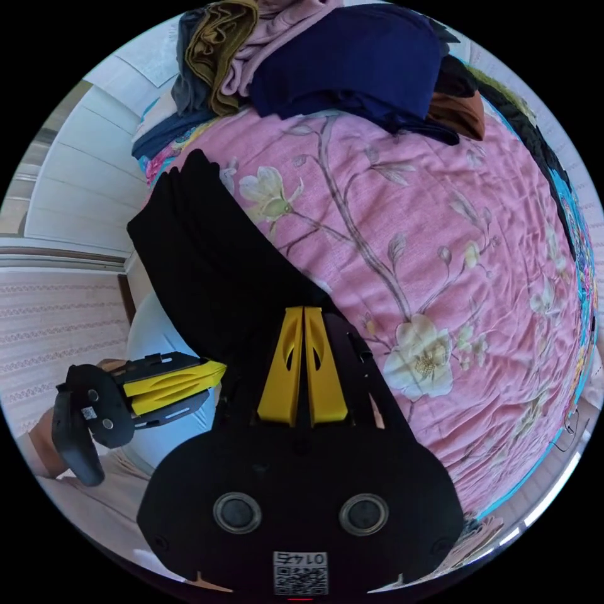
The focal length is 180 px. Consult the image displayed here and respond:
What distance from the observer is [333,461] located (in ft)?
0.130

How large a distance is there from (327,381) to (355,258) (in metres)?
0.119

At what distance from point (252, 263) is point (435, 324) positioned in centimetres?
19.1

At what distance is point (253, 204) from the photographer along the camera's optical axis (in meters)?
0.162

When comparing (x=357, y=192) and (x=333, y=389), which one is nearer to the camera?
(x=333, y=389)

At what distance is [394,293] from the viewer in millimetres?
151

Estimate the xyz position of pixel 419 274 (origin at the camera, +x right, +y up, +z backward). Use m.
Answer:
(0.108, 0.032, -0.144)

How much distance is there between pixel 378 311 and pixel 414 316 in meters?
0.038

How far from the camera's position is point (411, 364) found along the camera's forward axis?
0.152 meters

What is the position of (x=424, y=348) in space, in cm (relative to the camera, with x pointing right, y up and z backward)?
(12.0, -3.9, -15.0)

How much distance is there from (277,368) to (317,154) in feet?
0.673

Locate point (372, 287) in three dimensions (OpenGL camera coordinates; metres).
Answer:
(0.062, 0.020, -0.154)

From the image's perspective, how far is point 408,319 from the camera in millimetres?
151

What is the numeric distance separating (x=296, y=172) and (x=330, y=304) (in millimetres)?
141

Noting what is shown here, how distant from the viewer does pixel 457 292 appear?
0.139 meters

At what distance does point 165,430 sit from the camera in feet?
0.652

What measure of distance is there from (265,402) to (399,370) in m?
0.146

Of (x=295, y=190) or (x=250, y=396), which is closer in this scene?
(x=250, y=396)

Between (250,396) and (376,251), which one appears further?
(376,251)

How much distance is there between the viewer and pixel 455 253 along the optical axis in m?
0.135

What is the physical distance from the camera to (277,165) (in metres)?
0.152
